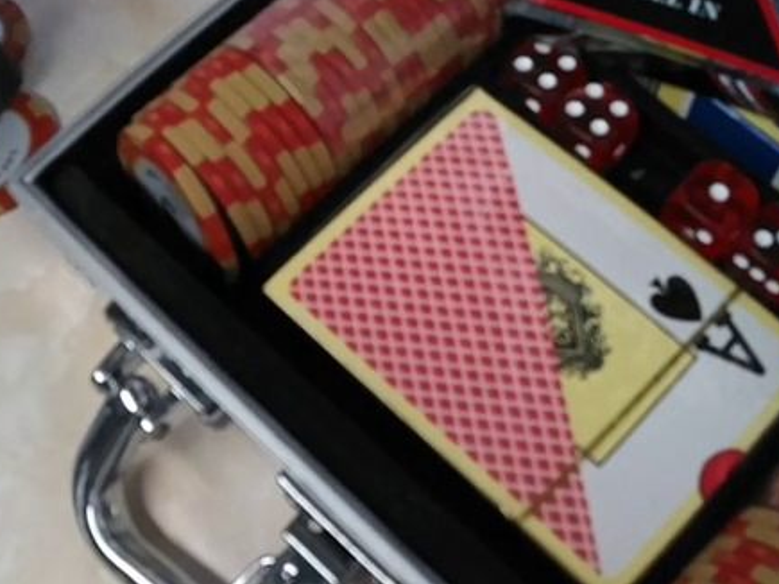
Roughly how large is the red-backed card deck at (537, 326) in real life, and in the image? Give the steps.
Physical size ≈ 8.9 cm
Opposite edges: (374, 183), (719, 486)
Apparent size = √((719 − 374)² + (486 − 183)²) = 459 px
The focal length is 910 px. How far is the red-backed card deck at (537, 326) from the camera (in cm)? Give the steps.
Depth = focal length × physical size / apparent size = 910 × 8.9 / 459 = 17.6 cm
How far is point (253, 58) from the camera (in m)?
0.172
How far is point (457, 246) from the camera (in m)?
0.175
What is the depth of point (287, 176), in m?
0.175
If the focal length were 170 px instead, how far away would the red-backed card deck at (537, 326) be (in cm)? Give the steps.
Depth = focal length × physical size / apparent size = 170 × 8.9 / 459 = 3.3 cm
